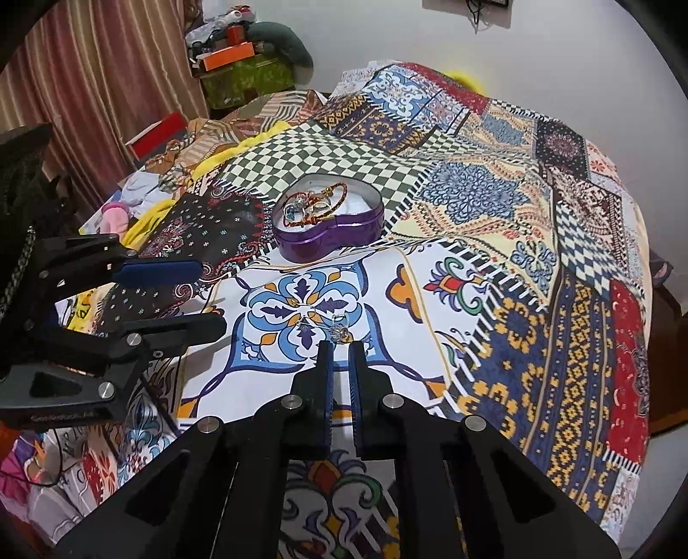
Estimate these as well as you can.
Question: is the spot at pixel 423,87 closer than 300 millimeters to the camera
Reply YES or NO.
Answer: NO

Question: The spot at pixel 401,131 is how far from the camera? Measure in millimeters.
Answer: 411

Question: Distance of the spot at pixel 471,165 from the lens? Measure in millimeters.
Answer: 292

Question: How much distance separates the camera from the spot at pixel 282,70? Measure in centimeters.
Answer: 122

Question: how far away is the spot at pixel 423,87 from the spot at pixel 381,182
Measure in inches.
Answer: 15

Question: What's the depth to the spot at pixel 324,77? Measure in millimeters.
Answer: 1282

